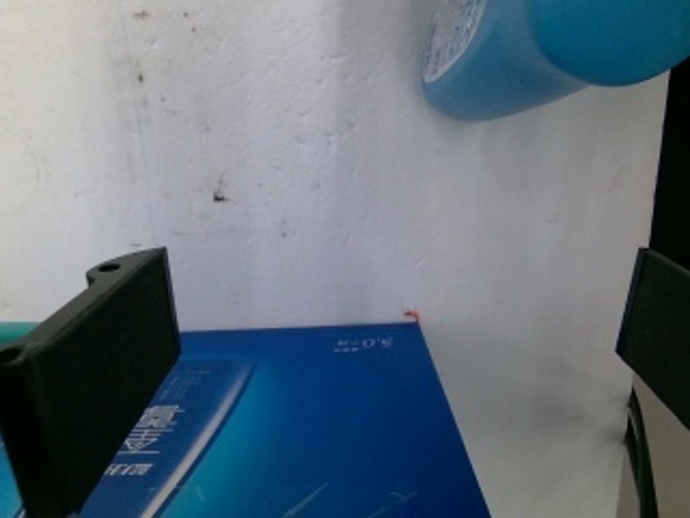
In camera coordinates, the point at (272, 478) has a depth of 15.9 cm.
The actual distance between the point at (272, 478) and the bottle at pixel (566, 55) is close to 15.3 cm.
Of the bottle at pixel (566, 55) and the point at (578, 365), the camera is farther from the point at (578, 365).
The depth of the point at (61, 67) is 25.1 cm.
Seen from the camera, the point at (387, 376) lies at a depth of 22.2 cm.
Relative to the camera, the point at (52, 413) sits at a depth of 6.2 cm.
